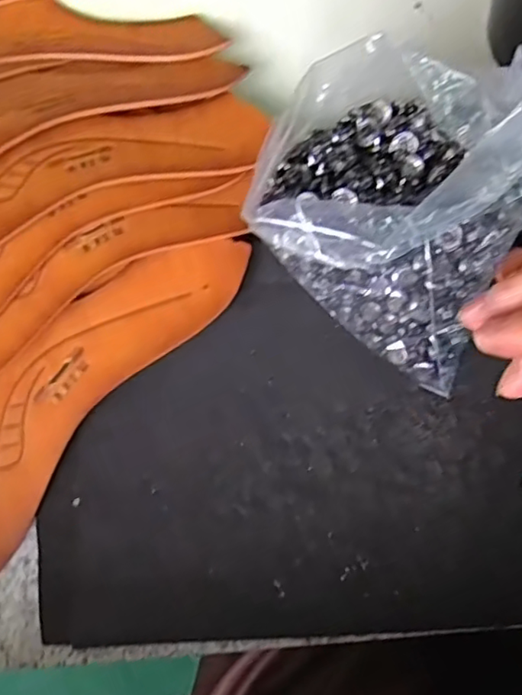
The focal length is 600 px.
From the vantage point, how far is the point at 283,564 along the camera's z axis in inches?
11.51

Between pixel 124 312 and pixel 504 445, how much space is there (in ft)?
0.702

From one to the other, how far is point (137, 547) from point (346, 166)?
22.0 centimetres

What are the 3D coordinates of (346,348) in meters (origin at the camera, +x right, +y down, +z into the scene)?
(0.047, 0.002, 0.336)

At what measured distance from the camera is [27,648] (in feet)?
0.898

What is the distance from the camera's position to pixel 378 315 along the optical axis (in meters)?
0.309

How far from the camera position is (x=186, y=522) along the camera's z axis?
11.69 inches

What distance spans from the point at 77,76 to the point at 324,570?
31.7cm

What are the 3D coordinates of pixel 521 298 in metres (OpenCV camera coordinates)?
(0.075, -0.013, 0.182)

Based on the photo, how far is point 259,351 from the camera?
330 millimetres

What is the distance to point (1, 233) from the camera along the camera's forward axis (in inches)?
12.10

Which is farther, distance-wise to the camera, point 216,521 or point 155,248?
point 155,248

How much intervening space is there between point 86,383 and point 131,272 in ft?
0.208

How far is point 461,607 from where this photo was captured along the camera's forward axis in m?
0.292

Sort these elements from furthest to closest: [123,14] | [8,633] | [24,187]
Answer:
1. [123,14]
2. [24,187]
3. [8,633]

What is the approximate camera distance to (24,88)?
364 millimetres

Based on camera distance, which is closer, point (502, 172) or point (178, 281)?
point (502, 172)

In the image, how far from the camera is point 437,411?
0.323 m

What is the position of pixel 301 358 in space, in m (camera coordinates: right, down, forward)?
(0.022, 0.008, 0.333)

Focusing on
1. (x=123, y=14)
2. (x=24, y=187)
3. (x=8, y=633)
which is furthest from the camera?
(x=123, y=14)

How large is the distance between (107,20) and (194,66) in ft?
0.317

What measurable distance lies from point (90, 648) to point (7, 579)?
2.20 inches

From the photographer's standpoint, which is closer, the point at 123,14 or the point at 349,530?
the point at 349,530
